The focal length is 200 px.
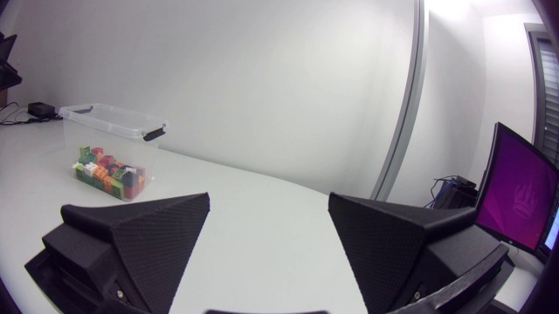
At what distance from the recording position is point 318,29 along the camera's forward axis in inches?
27.94

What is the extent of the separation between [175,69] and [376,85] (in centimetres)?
87.8

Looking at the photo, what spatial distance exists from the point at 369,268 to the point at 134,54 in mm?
970

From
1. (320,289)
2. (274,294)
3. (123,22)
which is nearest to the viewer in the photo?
(274,294)

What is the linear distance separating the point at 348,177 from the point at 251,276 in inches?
28.29

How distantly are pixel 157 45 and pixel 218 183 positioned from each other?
0.620 m

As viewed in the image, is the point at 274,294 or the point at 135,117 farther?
the point at 135,117

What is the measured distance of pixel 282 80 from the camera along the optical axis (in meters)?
0.750

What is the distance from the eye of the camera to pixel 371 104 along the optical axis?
0.812 meters

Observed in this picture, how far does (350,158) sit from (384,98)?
336 mm

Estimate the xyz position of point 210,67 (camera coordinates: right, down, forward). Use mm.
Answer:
(-239, -309, 705)

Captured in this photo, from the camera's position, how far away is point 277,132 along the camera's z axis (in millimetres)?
796

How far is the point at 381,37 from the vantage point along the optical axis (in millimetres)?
739

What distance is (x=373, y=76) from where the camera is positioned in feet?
2.565

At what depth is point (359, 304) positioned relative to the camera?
246 mm

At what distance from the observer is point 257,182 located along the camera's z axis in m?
0.710

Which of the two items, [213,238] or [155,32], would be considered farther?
[155,32]

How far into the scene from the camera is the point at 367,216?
0.219 feet

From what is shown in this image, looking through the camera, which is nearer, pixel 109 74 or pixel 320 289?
pixel 320 289

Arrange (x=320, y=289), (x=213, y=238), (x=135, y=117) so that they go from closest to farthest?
1. (x=320, y=289)
2. (x=213, y=238)
3. (x=135, y=117)

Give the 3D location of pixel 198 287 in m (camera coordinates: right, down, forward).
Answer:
(-0.110, 0.213, 0.231)

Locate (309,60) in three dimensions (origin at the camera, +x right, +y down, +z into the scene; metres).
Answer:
(0.154, -0.350, 0.741)

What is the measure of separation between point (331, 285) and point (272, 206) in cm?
30.5
